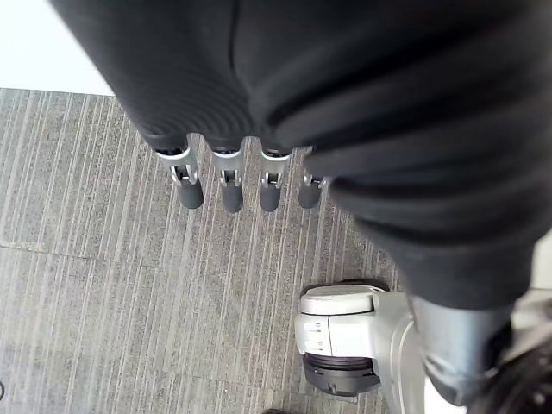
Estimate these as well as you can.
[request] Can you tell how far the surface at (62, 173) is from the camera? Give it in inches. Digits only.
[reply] 24.2
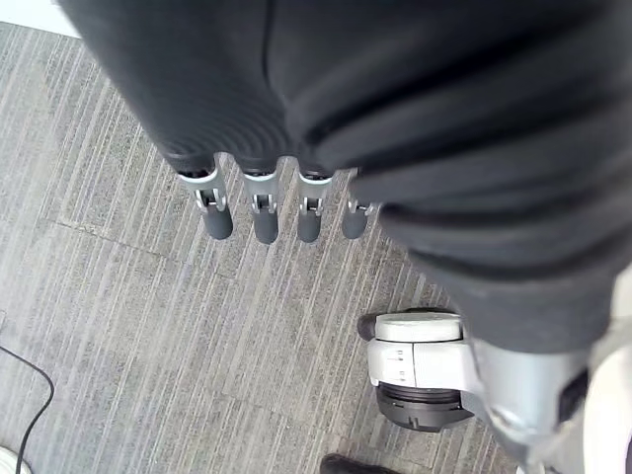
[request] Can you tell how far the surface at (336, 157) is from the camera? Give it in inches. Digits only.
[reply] 2.9
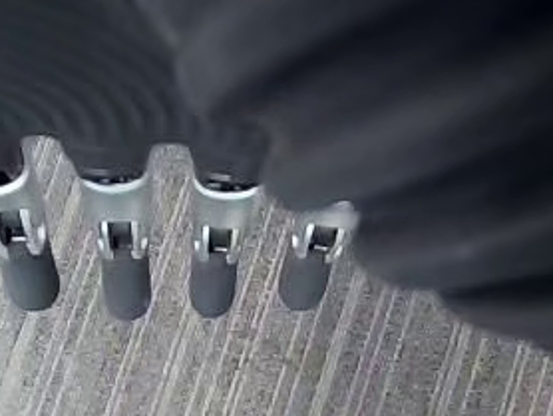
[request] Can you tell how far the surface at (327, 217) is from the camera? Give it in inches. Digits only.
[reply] 7.9
